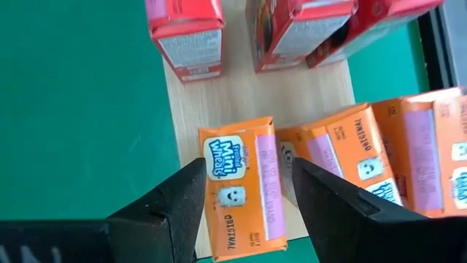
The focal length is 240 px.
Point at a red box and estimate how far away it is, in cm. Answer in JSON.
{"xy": [185, 21], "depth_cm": 12.6}
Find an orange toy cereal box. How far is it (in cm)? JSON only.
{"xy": [419, 119], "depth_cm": 12.8}
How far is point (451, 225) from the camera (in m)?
0.04
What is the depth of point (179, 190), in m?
0.07
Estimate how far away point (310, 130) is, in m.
0.13
